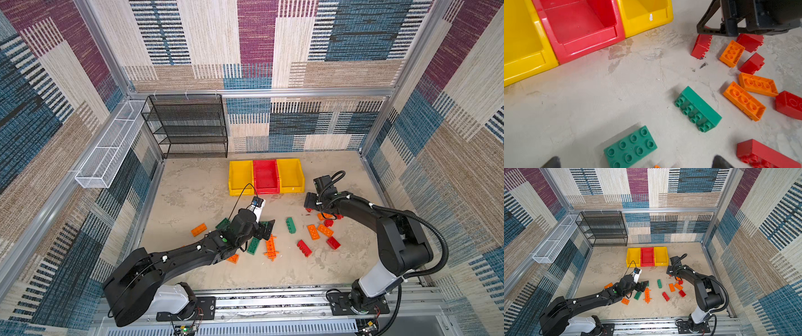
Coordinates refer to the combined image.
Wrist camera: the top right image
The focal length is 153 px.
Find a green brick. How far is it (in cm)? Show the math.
Pixel: (630, 150)
Edges: (608, 164), (652, 137)
Span in pixels = √((652 - 608)² + (164 - 137)²) = 52 px
Actual span ≈ 6.3 cm
Distance from the camera = focal length · actual span / span in pixels = 153 · 6.3 / 52 = 18.5 cm
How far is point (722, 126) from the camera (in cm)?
24.8
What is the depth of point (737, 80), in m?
0.301
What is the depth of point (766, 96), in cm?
29.0
